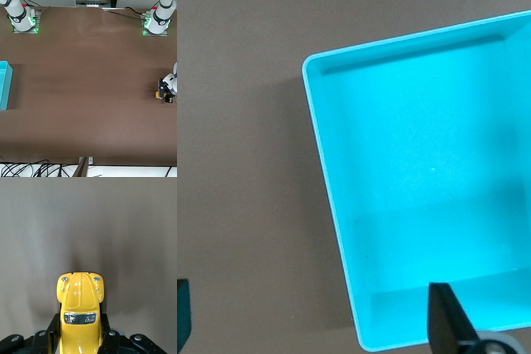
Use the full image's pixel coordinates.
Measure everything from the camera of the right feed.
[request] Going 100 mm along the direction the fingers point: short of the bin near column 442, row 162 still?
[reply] Yes.
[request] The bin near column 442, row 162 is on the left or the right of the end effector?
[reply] right
